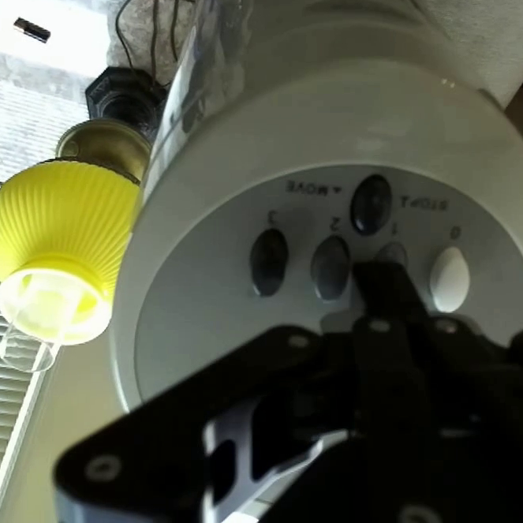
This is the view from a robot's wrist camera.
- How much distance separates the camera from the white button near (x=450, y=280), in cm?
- 16.4 centimetres
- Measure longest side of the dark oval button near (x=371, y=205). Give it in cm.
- 1.7 centimetres
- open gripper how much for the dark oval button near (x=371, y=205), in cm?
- 1.1 centimetres
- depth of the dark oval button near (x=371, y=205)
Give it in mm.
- 156 millimetres
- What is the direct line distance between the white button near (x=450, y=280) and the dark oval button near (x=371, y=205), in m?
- 0.033 metres
